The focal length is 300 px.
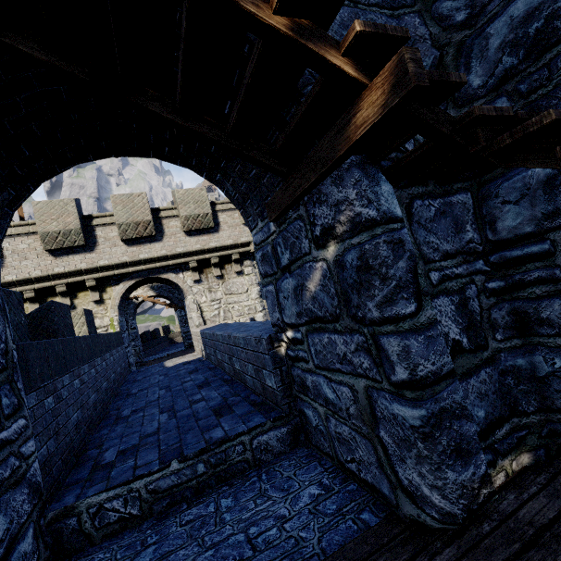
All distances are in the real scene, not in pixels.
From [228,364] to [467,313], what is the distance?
513cm

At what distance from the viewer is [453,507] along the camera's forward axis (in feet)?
6.47

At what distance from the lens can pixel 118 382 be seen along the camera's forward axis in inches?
342

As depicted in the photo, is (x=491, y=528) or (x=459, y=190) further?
(x=459, y=190)

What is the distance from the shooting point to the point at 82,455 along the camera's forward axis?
411cm

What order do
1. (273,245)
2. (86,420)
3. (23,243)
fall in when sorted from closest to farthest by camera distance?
(273,245) < (86,420) < (23,243)

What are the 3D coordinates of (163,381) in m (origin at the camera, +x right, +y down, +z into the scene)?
(-3.23, 2.79, 8.07)

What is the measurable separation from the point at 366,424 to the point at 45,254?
1296cm

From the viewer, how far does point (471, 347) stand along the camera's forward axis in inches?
102

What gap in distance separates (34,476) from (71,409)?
167cm

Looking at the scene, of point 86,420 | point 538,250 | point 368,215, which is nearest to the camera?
point 368,215

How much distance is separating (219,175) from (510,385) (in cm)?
378

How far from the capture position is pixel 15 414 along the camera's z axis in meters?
2.71

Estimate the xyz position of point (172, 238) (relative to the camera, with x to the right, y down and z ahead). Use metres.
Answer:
(-4.72, -1.83, 12.82)

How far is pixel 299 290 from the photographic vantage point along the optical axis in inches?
123

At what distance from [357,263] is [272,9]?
151cm

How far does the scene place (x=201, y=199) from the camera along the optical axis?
42.8 feet

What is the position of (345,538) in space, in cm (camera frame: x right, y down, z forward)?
(51, 203, 233)

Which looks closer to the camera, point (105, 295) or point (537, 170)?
point (537, 170)

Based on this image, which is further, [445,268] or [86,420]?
[86,420]

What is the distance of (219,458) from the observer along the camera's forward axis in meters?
3.45

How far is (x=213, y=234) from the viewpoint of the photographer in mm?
13533

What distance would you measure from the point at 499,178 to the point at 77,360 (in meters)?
6.44
